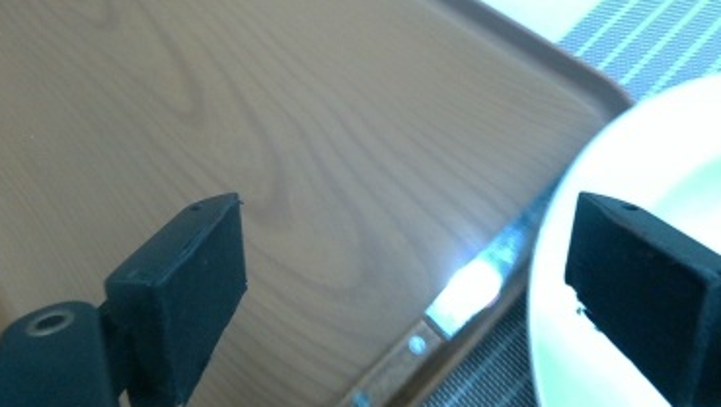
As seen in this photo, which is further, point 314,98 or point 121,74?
point 121,74

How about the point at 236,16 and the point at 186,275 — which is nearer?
the point at 186,275

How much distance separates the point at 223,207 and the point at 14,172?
0.197m

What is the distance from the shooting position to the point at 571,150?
7.34 inches

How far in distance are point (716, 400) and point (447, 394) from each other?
10.2cm

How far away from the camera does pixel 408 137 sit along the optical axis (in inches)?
7.82

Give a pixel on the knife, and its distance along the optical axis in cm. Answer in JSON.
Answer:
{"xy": [462, 296], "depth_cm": 16.8}

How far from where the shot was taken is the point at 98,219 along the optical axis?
0.201 m

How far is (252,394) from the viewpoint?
163 millimetres

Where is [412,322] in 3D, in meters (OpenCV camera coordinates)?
(0.020, 0.046, 0.167)

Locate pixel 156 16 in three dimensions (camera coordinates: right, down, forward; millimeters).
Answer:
(-121, -112, 250)

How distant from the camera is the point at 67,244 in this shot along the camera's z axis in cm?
19.8

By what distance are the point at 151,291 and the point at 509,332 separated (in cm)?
13.9

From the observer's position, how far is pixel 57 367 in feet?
0.176

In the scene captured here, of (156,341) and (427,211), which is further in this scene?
(427,211)

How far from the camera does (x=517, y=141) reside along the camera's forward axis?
0.191 metres

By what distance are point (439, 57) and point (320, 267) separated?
122 millimetres

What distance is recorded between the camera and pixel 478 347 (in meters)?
0.162
